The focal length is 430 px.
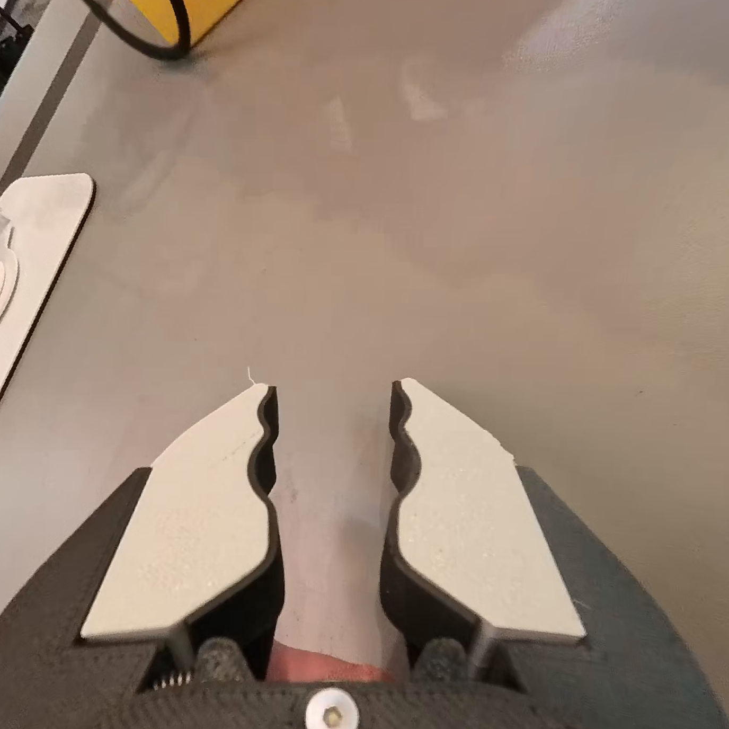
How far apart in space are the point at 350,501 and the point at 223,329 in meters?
0.111

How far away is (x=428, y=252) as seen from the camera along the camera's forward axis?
0.575ft

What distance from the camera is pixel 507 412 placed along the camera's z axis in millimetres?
139

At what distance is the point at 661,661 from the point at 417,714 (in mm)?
36

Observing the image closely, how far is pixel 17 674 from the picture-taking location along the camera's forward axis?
48 millimetres

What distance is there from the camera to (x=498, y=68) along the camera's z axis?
197 mm

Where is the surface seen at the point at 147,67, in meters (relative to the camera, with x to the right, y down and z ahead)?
(-0.171, -0.226, 0.356)

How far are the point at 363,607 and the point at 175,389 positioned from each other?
139 mm

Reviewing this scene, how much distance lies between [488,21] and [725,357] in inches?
6.82

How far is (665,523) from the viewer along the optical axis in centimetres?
11.1

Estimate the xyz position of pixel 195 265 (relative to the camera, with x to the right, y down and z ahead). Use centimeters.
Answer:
(-9.5, -5.2, 23.8)

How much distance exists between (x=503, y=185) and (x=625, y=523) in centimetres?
12.4

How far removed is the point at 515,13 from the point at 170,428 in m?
0.234

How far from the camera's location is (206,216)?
0.249 meters

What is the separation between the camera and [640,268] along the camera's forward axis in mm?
140

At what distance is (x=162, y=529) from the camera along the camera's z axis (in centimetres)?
7.1

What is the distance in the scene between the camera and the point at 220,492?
3.16 inches

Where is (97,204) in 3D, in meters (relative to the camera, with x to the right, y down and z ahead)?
(-0.196, -0.113, 0.316)
